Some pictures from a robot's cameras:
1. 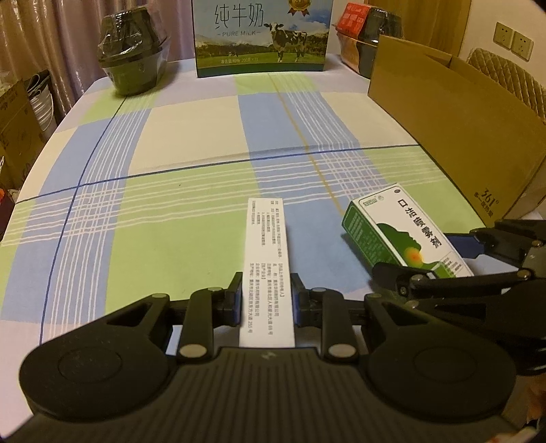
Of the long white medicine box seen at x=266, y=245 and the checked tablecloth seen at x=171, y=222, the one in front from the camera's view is the long white medicine box.
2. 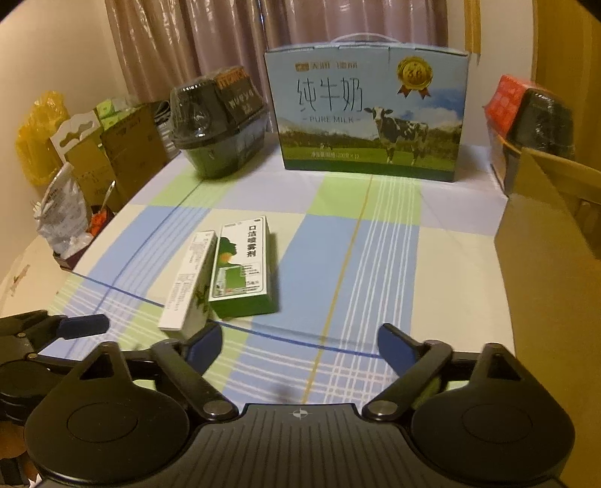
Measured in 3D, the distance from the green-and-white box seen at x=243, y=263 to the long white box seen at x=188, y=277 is 0.057 m.
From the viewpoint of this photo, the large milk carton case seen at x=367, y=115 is 0.347 m away.
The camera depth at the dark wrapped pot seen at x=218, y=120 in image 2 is 0.383 m.
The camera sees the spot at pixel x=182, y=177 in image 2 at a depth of 0.498 m.
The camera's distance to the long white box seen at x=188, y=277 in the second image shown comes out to 0.262 m.
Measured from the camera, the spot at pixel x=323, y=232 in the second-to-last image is 0.222 m away.
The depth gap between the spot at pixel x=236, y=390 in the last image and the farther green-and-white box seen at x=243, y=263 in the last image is 0.058 m.
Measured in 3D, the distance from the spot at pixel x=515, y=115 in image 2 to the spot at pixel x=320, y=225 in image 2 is 0.323 m.
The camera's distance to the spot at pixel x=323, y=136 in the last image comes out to 0.391 m.
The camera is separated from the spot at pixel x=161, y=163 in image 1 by 0.278 m.
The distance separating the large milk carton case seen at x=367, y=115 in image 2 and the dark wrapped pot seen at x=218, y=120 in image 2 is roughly 0.224 m.
